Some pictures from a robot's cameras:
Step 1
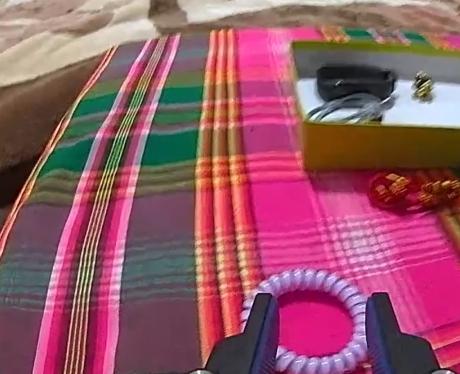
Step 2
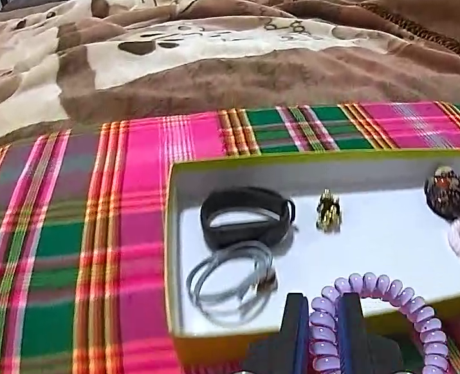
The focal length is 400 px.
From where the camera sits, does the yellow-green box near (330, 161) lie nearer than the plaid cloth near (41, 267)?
No.
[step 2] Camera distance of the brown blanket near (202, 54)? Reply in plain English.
Roughly 73.2cm from the viewpoint.
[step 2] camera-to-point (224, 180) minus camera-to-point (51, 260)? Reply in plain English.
4.4cm, approximately.
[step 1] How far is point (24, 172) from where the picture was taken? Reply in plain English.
Point (24, 172) sits about 43.6cm away.
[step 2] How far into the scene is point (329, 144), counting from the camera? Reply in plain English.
Roughly 38.0cm from the viewpoint.
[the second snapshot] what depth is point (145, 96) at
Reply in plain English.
60.3cm from the camera.
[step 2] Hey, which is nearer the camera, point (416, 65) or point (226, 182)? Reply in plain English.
Going with point (226, 182).
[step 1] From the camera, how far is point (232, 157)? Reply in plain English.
Point (232, 157) sits about 24.9cm away.
